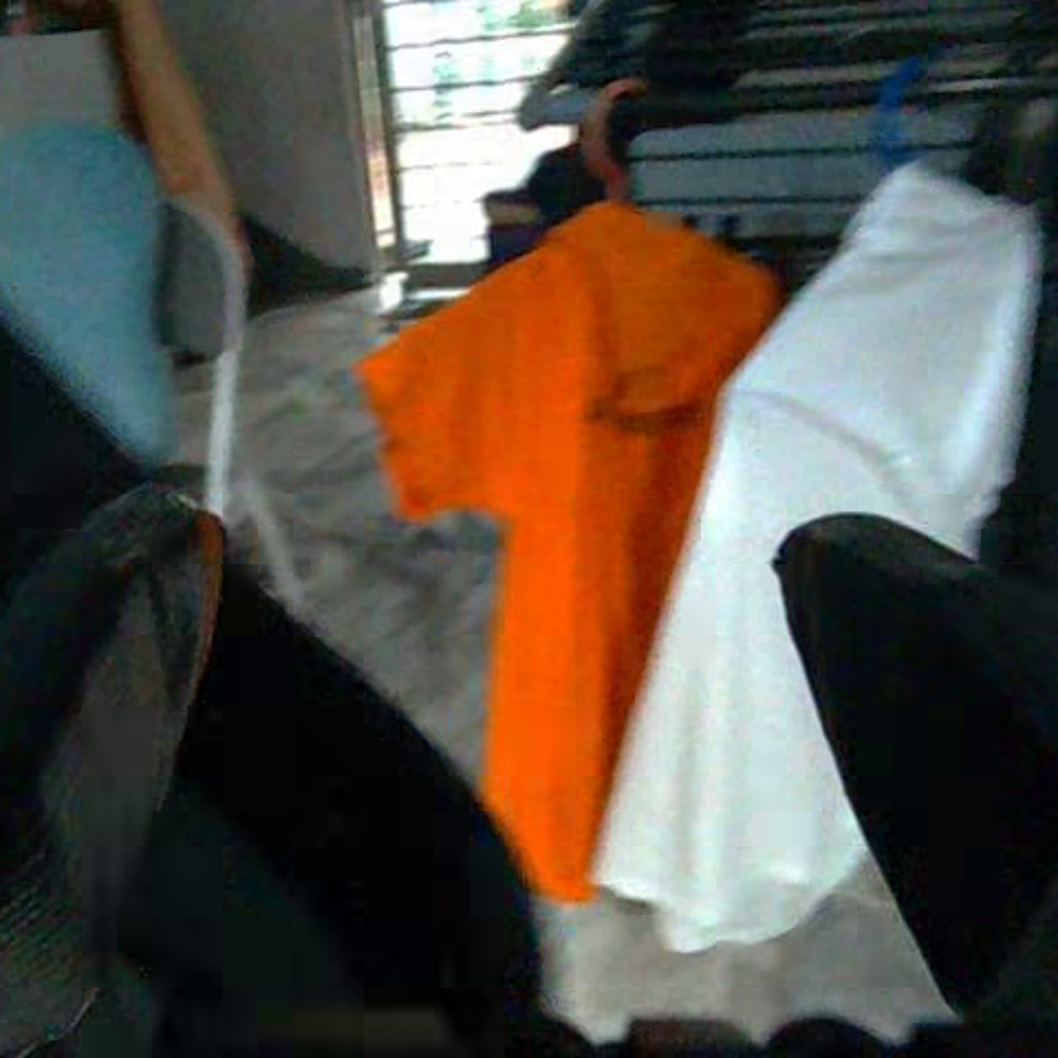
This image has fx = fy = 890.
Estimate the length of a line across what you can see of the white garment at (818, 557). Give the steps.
True size ≈ 67.7 cm
Endpoints: (670, 944), (962, 185)
Size in pixels = √((962 - 670)² + (944 - 185)²) = 813 px
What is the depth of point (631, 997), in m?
0.89
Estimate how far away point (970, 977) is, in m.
0.07
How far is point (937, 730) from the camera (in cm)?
7.4
